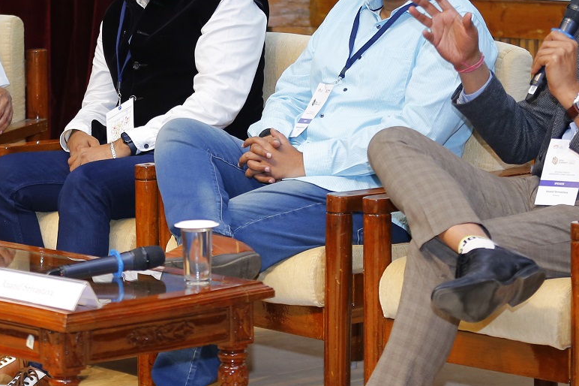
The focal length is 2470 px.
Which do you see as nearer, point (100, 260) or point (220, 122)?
point (100, 260)

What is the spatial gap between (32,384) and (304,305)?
762mm

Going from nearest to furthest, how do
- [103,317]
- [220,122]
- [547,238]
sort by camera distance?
[103,317], [547,238], [220,122]

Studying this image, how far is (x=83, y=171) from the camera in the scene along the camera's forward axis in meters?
5.98

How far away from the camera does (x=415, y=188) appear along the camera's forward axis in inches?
189

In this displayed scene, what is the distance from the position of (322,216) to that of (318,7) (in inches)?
134

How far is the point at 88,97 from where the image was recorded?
7002 millimetres

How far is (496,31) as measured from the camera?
8113 millimetres

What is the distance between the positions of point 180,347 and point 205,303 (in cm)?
9

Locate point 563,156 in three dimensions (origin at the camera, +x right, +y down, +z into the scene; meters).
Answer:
(0.57, -0.08, 5.13)

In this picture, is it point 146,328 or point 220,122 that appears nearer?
point 146,328

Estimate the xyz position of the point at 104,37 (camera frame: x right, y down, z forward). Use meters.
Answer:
(-0.52, -0.43, 6.91)

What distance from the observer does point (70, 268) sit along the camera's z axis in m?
4.45

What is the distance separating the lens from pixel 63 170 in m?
6.46

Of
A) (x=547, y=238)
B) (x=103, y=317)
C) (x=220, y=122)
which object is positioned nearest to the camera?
(x=103, y=317)

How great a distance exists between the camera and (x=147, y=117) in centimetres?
660

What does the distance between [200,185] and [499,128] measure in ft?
2.18

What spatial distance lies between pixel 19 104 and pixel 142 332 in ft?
11.0

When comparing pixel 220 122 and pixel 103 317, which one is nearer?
pixel 103 317

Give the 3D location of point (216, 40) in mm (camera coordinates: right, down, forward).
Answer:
(-189, -393, 6396)

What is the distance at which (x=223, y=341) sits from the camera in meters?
4.40

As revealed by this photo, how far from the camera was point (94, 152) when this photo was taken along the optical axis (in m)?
6.44

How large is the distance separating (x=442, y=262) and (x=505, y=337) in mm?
218
